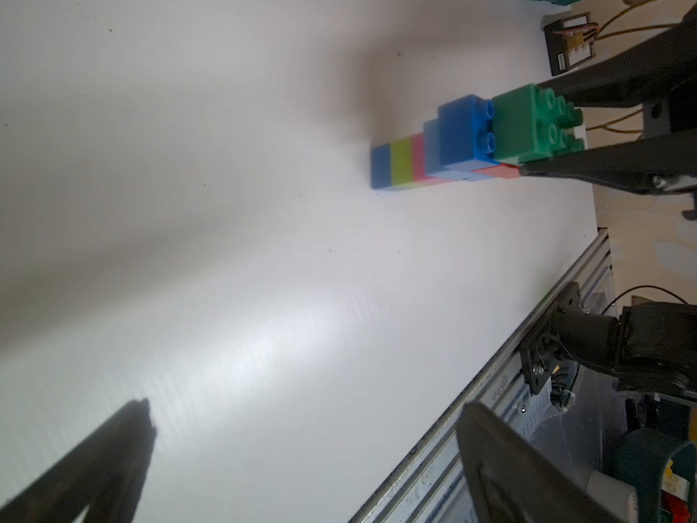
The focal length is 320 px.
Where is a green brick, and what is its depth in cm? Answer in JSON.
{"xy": [534, 121], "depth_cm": 15.6}
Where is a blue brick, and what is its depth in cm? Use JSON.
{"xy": [465, 115], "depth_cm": 17.4}
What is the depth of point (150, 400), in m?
0.166
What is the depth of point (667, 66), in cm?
15.1
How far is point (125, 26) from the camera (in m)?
0.161
